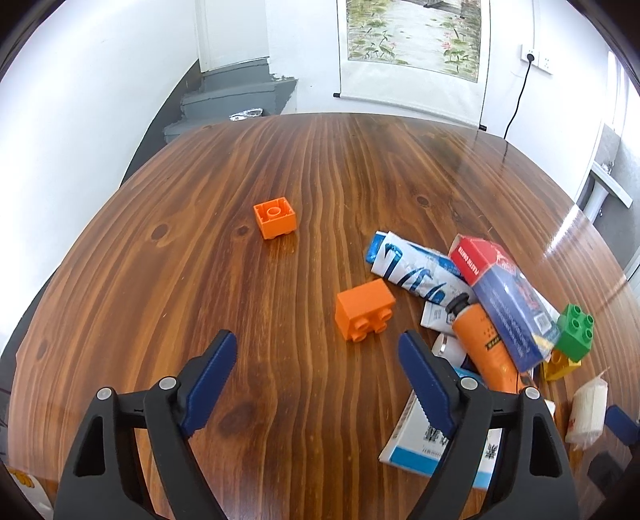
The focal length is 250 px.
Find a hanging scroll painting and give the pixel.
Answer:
(416, 44)

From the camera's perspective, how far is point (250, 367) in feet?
0.488

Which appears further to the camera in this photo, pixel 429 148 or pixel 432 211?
pixel 429 148

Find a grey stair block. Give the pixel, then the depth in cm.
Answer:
(236, 100), 117.0 cm

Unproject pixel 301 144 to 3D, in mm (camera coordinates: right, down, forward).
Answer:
(-25, -214, 390)

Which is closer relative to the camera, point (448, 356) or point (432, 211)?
point (448, 356)

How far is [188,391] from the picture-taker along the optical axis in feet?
0.209

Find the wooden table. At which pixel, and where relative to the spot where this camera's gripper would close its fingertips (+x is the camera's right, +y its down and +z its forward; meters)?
(280, 180), offset (-0.046, -0.148, 0.174)

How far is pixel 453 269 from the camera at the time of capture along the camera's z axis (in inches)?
6.35

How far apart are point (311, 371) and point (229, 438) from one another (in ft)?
0.226

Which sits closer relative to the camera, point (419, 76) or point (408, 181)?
point (408, 181)

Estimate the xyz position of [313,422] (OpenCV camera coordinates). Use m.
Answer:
(-0.001, 0.091, 0.125)

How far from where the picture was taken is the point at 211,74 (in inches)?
51.51

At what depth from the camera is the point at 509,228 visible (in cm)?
23.3

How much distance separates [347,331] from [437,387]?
0.083 metres

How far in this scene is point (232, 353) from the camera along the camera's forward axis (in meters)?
0.102

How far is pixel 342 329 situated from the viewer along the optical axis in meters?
0.160

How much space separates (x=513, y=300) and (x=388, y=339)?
87 mm

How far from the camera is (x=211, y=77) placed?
4.371 feet

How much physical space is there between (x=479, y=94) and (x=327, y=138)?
941 mm
